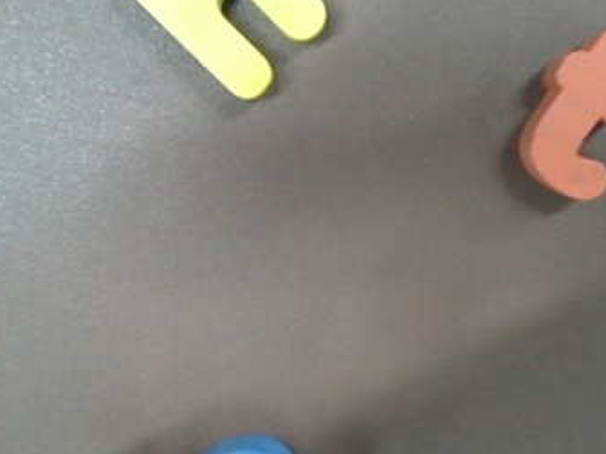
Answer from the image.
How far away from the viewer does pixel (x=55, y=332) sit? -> 5.7in
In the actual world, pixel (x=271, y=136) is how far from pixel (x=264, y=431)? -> 2.5in
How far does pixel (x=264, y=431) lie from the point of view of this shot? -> 5.8in
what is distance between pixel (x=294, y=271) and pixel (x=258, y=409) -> 1.2in
